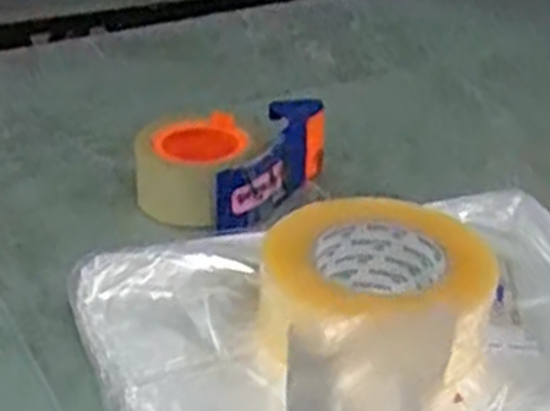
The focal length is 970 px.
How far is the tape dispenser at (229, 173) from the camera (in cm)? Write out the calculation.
Edges: (135, 185), (324, 155)
True size ~ 15.5 cm
Size in the image = sqrt((324 - 135)**2 + (185 - 155)**2) = 191 px
Distance from the camera = focal length * true size / size in the image = 970 * 15.5 / 191 = 78.7 cm
